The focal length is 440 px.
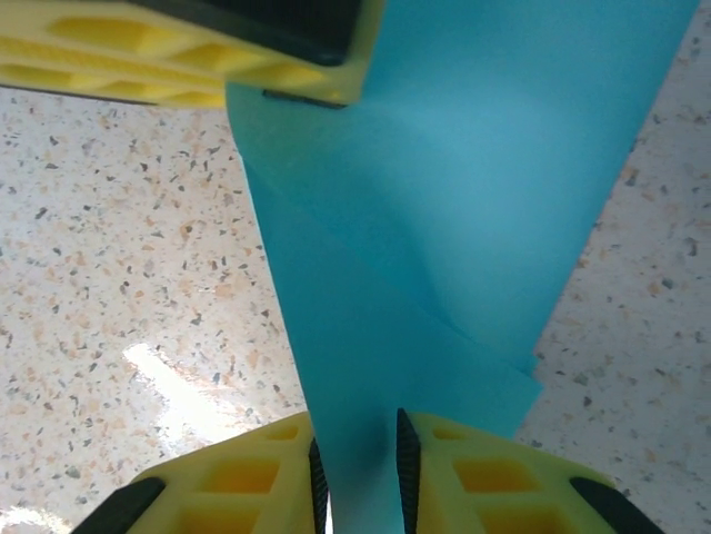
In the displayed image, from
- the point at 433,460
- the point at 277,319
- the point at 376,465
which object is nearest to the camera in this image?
the point at 433,460

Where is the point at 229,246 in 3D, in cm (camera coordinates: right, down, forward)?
(-3.6, -0.7, 12.2)

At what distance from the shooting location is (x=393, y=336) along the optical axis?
10.1 centimetres

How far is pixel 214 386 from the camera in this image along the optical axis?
121 mm

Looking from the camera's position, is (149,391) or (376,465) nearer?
(376,465)

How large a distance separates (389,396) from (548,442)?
4.5 centimetres

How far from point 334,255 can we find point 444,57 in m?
0.056

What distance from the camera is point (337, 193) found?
0.100 metres

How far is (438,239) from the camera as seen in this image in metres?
0.108

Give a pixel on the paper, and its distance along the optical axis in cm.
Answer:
[467, 167], 10.9 cm

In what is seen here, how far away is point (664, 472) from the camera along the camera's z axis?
106 mm

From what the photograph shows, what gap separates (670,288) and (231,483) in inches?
4.30

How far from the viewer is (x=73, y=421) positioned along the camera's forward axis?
0.127 m

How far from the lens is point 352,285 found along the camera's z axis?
0.099 meters

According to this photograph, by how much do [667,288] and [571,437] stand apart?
0.044 m

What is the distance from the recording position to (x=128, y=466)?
0.124m

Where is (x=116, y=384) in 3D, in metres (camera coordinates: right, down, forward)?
(-0.070, 0.033, 0.125)

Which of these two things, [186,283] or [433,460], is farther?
[186,283]
